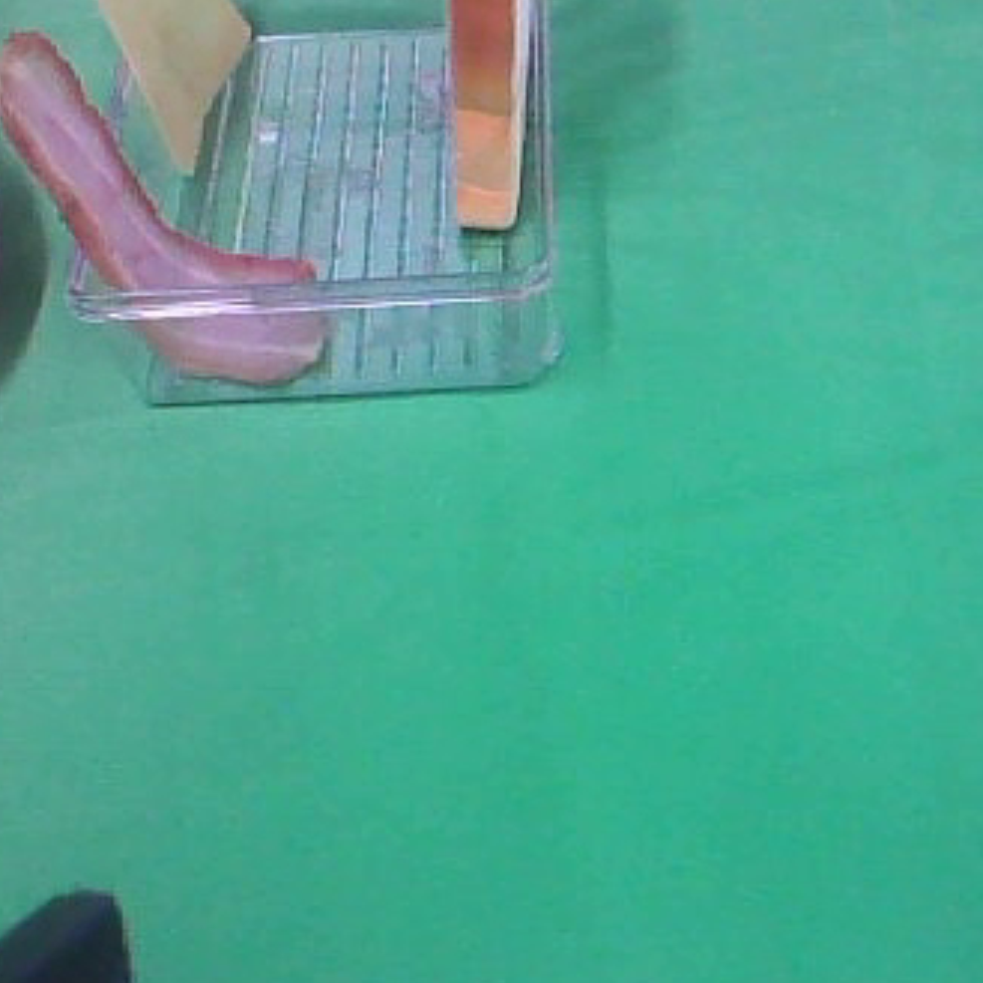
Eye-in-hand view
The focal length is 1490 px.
Should someone behind the camera, looking the same way, grab the bacon strip at pixel (70, 147) with their right or left hand if they want to reach across their body?
right
Cropping away the half of the image without the bacon strip at pixel (70, 147), which half would be kept, right or left?
left
